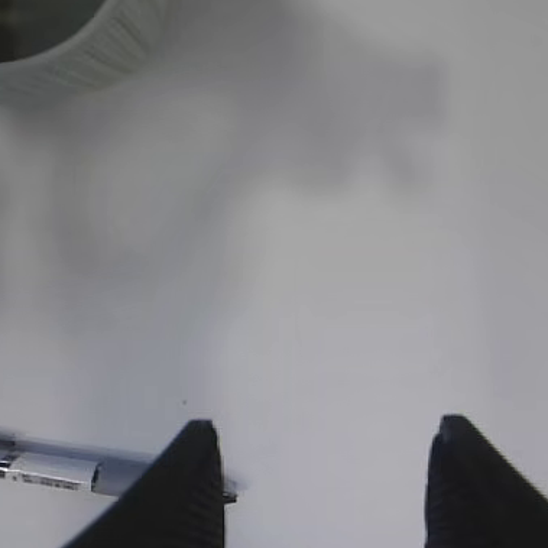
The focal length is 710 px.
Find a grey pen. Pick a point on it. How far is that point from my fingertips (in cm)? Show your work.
Where the fingertips would meet: at (322, 437), depth ≈ 12.1 cm
Grey pen: at (10, 460), depth ≈ 27.8 cm
Forward = object depth - fingertip depth = 27.8 - 12.1 = 15.7 cm
Right of the fingertips ≈ -12.3 cm
Down from the fingertips ≈ 4.1 cm
Total distance = √(forward² + right² + down²) = √(15.7² + (-12.3)² + 4.1²) = 20.4 cm
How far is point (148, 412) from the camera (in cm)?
28.5
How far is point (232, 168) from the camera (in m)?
0.278
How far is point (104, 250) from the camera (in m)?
0.280
